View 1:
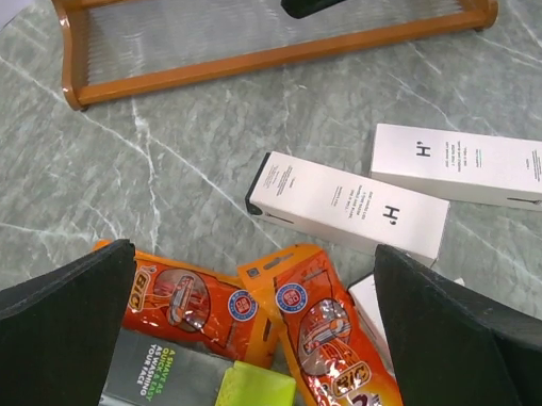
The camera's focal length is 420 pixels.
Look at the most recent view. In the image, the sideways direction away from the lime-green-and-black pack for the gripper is right.
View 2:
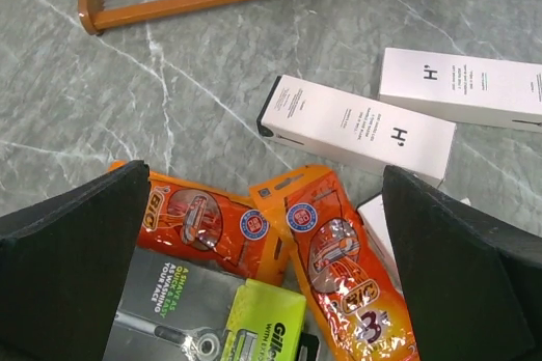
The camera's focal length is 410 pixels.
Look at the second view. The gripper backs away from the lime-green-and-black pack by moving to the right.
